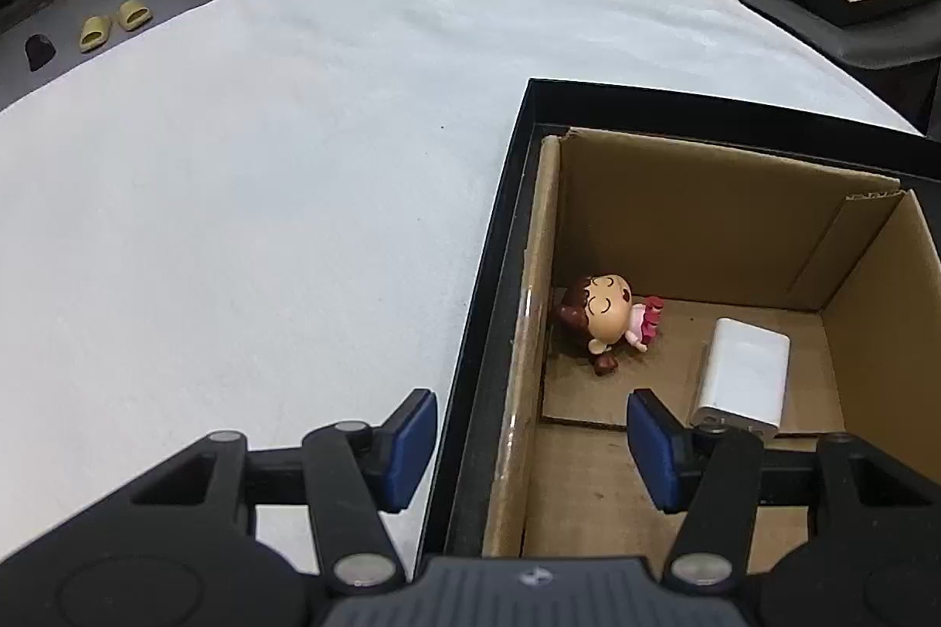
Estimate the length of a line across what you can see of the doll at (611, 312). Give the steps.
Real span ≈ 3.7 cm
Endpoints: (587, 277), (639, 351)
Span in the image = √((639 − 587)² + (351 − 277)²) = 90 px
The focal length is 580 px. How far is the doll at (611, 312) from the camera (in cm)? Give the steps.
Distance = focal length × real span ÷ span in the image = 580 × 3.7 ÷ 90 = 23.8 cm
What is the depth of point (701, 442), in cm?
10.2
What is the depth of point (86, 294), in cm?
26.8
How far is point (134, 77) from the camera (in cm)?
40.8
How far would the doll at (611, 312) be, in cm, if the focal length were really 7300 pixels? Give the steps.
Distance = focal length × real span ÷ span in the image = 7300 × 3.7 ÷ 90 = 300.1 cm
